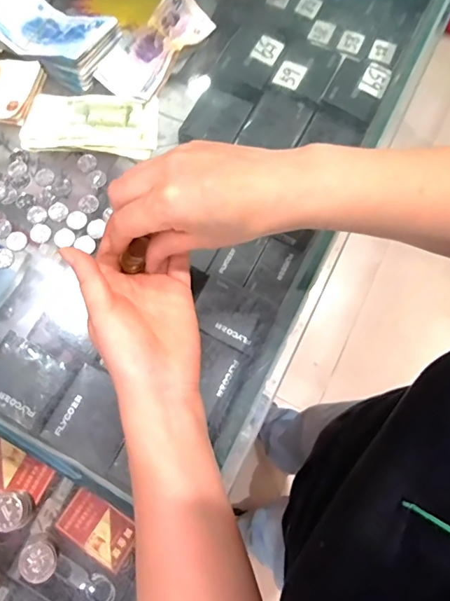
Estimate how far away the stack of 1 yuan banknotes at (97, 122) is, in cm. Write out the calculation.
Edges: (22, 124), (158, 131)
Actual size ≈ 13.3 cm
Size in the image = √((158 - 22)² + (131 - 124)²) = 136 px
Focal length ≈ 440 px
Depth = focal length · actual size / size in the image = 440 · 13.3 / 136 = 43.0 cm
